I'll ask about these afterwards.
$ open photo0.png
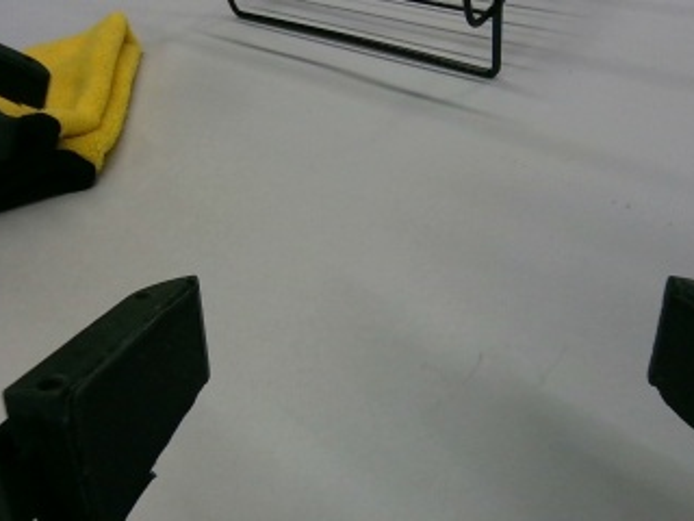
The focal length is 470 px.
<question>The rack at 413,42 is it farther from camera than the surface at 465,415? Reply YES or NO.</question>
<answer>YES</answer>
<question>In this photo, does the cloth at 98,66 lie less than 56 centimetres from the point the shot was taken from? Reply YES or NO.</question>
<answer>YES</answer>
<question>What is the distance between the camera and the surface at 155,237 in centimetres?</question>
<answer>Approximately 20.8 centimetres</answer>
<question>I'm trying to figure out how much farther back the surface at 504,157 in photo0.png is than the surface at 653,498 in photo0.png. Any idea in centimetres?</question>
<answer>Approximately 8.2 centimetres</answer>
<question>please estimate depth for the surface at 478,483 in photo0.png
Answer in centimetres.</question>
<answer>Approximately 12.1 centimetres</answer>
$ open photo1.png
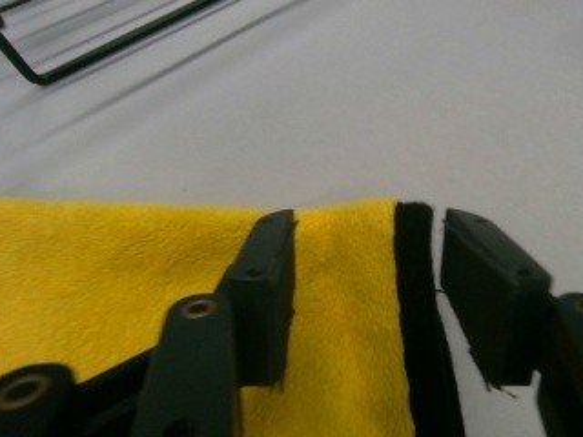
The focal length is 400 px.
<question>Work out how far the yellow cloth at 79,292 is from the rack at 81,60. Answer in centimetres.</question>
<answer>Approximately 12.1 centimetres</answer>
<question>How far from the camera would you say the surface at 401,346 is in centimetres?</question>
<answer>Approximately 10.2 centimetres</answer>
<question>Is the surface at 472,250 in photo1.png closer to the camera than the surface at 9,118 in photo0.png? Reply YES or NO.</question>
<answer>YES</answer>
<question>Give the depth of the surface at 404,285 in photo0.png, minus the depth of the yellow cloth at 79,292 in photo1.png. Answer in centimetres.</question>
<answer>5.5 centimetres</answer>
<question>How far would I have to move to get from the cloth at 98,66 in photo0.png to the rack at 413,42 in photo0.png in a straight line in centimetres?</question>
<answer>Approximately 17.7 centimetres</answer>
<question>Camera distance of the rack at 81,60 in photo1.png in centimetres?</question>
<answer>Approximately 18.2 centimetres</answer>
